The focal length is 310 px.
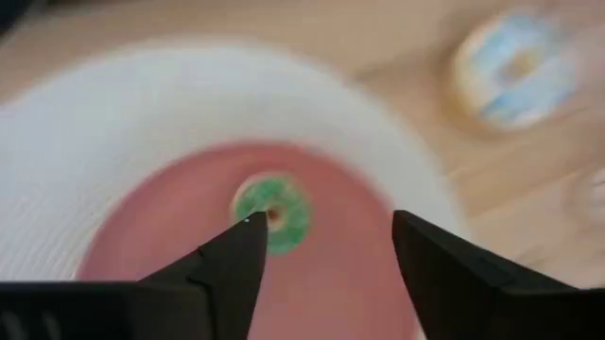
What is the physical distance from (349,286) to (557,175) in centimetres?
20.0

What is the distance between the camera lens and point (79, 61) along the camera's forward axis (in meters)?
0.189

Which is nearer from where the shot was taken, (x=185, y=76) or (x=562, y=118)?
(x=185, y=76)

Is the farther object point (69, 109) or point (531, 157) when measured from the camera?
point (531, 157)

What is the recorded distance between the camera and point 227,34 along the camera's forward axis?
0.205 metres

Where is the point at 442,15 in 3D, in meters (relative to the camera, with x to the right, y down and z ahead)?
(0.107, -0.123, 0.236)

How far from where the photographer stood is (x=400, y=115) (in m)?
0.227

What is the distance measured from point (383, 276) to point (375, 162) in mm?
77

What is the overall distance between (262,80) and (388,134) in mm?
97

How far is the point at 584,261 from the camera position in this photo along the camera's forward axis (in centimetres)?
25.3

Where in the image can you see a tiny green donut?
(273, 212)

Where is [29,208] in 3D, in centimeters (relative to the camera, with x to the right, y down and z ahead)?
(-16.4, 2.1, 18.1)

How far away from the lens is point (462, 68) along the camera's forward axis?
0.213 metres

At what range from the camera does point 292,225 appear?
7.43 inches

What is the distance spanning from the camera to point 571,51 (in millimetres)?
257

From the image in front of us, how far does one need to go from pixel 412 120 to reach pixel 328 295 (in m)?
0.139

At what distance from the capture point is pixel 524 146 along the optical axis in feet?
0.806

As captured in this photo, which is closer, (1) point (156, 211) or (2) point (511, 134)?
(1) point (156, 211)
